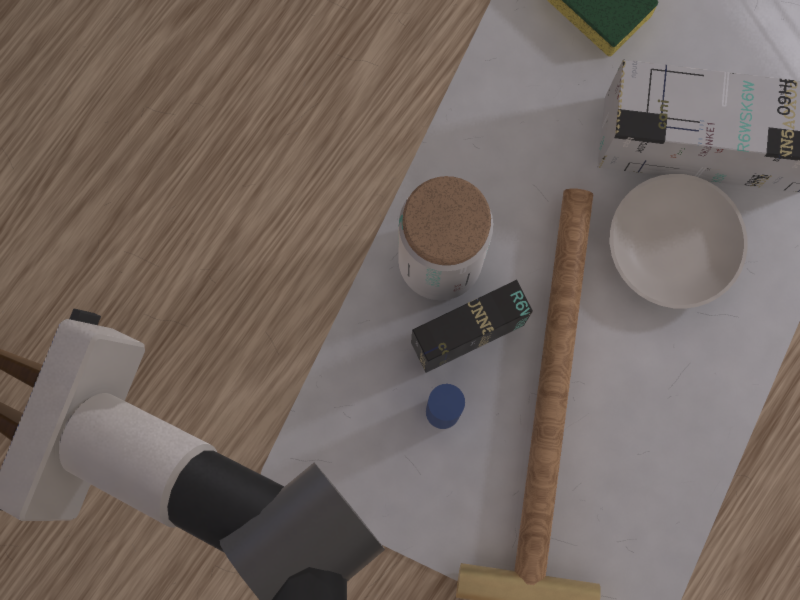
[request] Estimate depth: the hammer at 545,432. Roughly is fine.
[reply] 41 in
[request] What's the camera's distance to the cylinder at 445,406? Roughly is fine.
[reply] 39 in
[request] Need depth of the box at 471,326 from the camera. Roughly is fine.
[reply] 40 in
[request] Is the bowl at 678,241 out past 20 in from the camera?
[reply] Yes
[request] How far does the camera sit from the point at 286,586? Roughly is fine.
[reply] 25 in
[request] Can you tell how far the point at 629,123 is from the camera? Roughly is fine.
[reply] 40 in
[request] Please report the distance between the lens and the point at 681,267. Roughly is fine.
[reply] 43 in
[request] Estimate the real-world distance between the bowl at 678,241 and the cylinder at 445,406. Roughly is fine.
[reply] 10 in
